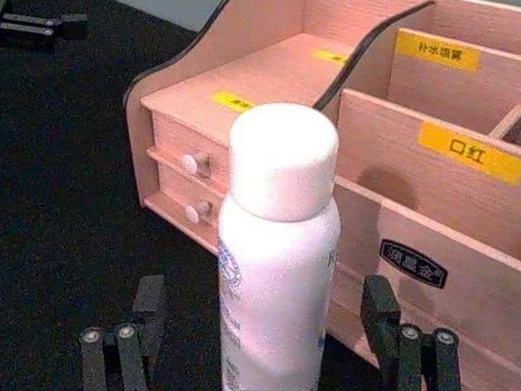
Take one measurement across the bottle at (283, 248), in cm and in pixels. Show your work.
Actual span: about 4.0 cm
Endpoints: (219, 248), (335, 248)
Apparent span = 335 - 219 = 116 px
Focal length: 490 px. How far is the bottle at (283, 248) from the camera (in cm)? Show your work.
Depth = focal length * actual span / apparent span = 490 * 4.0 / 116 = 16.9 cm
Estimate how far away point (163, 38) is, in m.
0.654
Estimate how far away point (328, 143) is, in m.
0.157
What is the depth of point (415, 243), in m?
0.208
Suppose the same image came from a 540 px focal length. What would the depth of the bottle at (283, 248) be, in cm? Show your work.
Depth = focal length * actual span / apparent span = 540 * 4.0 / 116 = 18.6 cm
